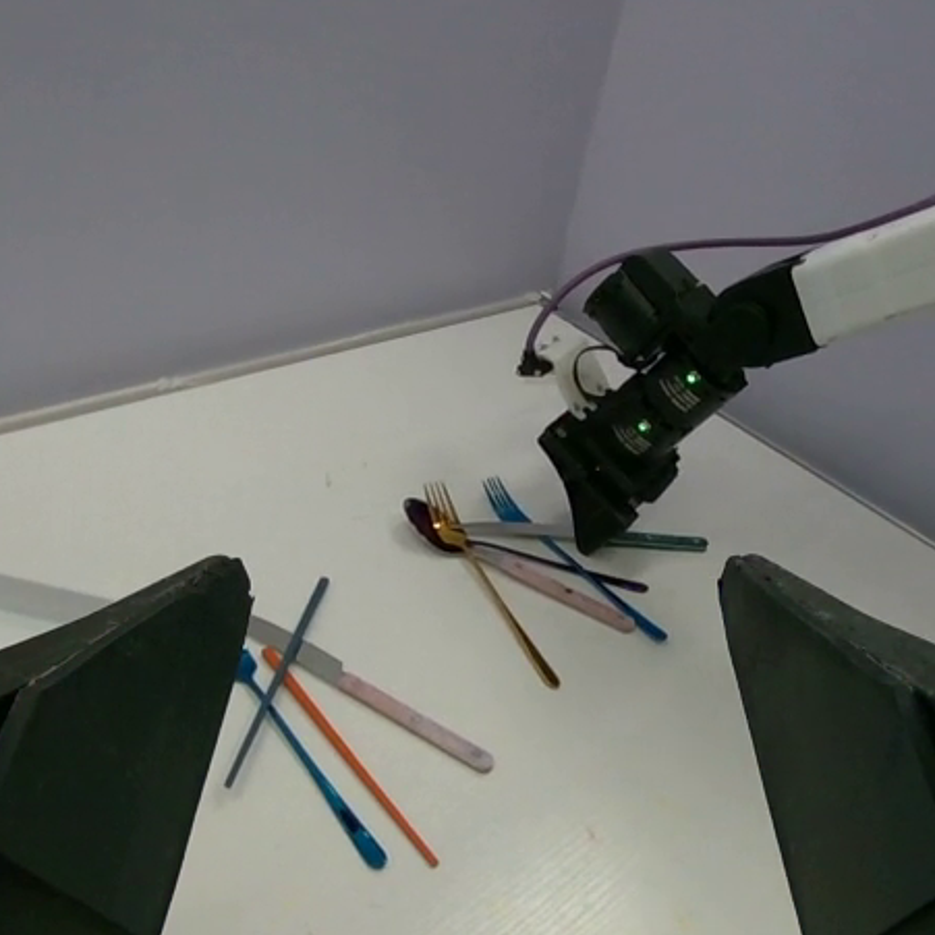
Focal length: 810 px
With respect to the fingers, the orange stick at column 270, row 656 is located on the left.
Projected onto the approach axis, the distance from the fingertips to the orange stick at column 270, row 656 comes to 6.8 inches.
